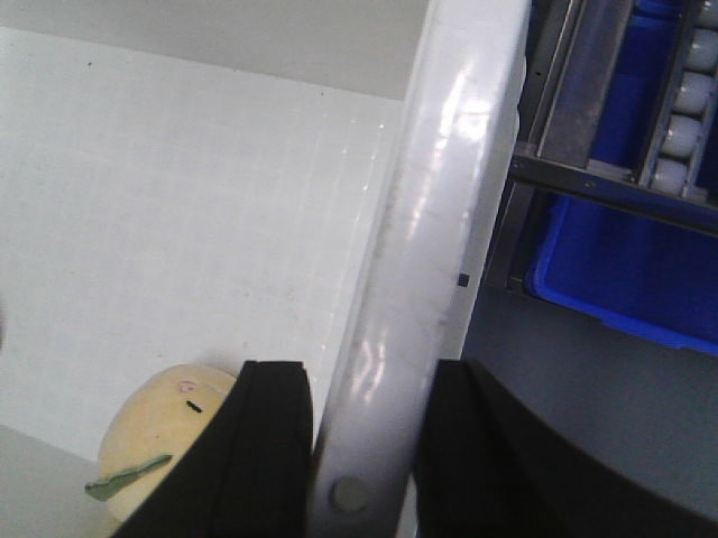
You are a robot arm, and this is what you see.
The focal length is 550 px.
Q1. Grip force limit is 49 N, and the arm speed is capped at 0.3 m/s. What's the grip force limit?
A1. 49 N

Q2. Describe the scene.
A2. A long, pale, glossy object runs through the middle of the view, with dark gripper fingers at the bottom. Behind it is a plain white surface, with a pale yellow plush toy partly visible at the lower left. On the right are a grey floor, something deep blue, and a dark metal frame with a row of white rollers.

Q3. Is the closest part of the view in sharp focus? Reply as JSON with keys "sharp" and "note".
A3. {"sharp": false, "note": "the closest parts look soft and blurry"}

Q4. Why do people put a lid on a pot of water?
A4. A lid traps heat and steam, so the water boils faster.

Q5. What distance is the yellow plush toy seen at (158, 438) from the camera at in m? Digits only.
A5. 0.262

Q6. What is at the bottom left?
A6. A pale yellow plush toy

